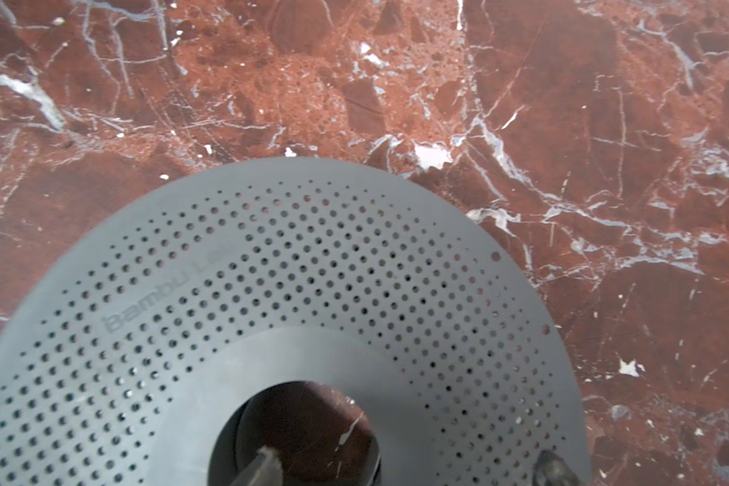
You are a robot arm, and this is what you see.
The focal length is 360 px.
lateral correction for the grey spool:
left
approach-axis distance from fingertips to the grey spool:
5 centimeters
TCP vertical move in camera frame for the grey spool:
up
